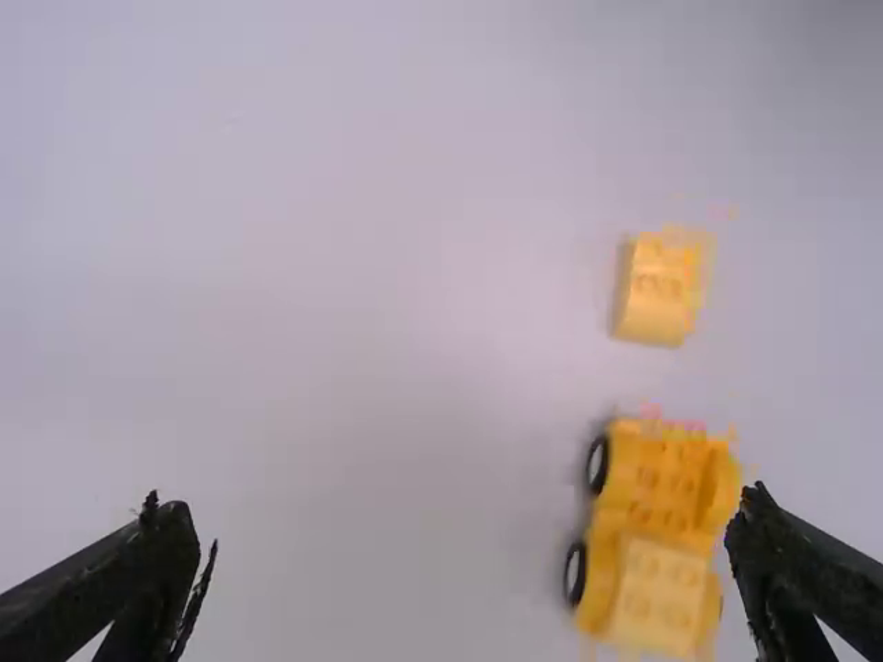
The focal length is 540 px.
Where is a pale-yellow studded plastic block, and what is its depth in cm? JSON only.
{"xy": [664, 268], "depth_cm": 23.9}
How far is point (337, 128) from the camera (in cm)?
26.9
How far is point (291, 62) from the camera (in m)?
0.272
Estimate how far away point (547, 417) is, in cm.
25.4
